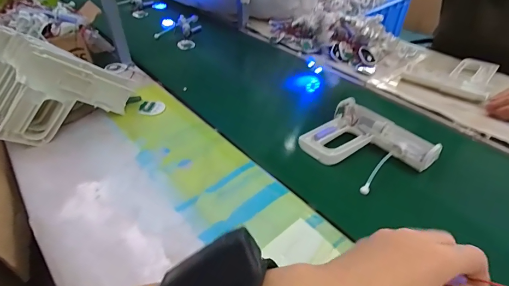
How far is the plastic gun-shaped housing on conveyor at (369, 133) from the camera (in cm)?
62.3
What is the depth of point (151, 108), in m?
0.71
